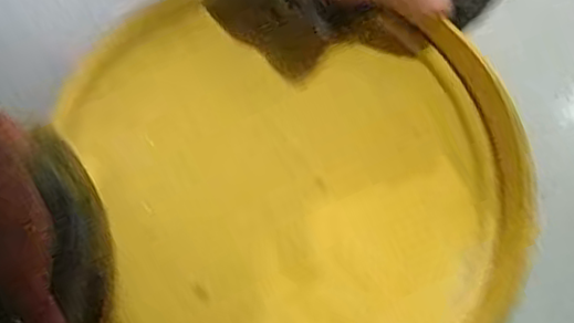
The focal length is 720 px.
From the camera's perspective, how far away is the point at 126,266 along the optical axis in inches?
16.57

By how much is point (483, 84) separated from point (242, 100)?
5.83 inches

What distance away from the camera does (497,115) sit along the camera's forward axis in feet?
1.40

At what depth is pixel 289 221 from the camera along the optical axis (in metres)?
0.45

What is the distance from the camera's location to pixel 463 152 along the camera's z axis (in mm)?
451

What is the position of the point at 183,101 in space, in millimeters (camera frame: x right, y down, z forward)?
(-63, -36, 448)

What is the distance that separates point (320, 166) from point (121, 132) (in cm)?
12.3

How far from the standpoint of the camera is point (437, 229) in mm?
446

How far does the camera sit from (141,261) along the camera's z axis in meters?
0.42

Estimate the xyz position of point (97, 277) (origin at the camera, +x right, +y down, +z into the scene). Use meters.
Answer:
(-0.100, 0.062, 0.389)

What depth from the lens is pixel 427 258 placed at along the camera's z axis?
1.454 ft

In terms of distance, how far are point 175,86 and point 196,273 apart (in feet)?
0.38

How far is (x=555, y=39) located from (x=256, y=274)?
510mm

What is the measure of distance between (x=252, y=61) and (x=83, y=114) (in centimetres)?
10.6

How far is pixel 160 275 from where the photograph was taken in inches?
16.79

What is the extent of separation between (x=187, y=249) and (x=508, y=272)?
19.5 centimetres

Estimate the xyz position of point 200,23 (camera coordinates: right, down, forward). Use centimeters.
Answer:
(-5.2, -8.4, 44.9)

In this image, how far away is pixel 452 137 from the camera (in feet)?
1.49
